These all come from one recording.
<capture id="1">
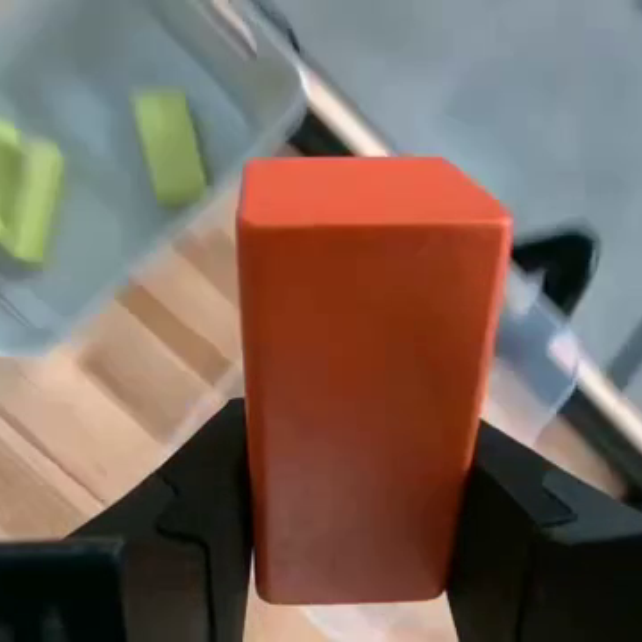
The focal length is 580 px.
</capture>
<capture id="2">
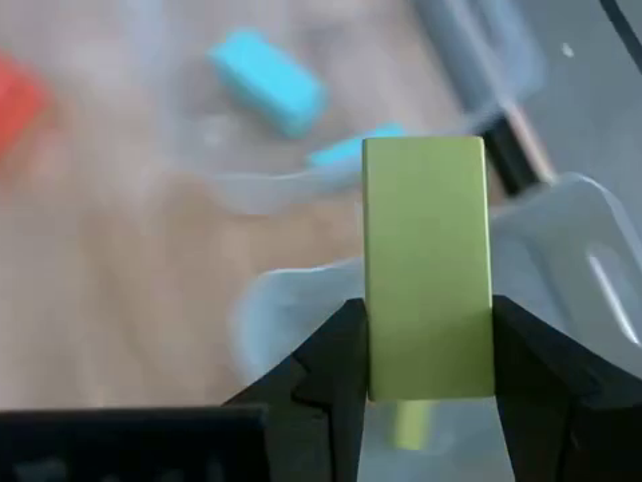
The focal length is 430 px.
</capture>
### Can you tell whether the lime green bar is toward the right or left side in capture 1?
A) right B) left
B

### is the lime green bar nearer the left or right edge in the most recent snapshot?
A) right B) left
A

